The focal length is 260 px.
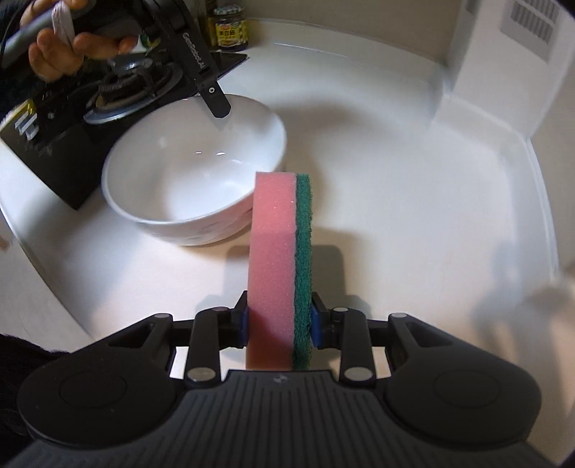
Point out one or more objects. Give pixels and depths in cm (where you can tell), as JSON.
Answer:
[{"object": "white counter", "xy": [395, 180], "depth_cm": 33.7}, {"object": "black gas hob", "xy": [107, 97]}, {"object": "white bowl", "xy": [187, 172], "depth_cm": 28.4}, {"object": "white box-shaped fixture", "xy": [496, 61]}]

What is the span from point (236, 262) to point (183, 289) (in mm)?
66

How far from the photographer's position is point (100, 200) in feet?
1.076

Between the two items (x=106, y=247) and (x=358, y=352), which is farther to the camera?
(x=106, y=247)

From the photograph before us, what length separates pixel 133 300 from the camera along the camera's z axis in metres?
0.260

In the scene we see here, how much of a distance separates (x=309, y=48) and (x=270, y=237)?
0.498 m

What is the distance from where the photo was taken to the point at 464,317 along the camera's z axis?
0.789ft

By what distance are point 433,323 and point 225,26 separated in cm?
65.0

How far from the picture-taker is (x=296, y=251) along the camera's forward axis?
0.131m

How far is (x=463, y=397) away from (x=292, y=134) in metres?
0.387

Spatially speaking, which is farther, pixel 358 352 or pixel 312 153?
pixel 312 153

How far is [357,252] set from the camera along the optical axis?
0.940 ft

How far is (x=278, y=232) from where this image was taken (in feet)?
0.446

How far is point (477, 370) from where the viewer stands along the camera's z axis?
0.156 ft

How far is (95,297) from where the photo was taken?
259 mm

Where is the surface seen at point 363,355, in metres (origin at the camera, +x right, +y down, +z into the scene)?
(0.023, 0.034, 0.065)

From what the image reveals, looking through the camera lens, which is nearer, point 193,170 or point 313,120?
point 193,170

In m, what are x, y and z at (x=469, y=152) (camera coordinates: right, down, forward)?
(0.294, -0.123, 0.329)
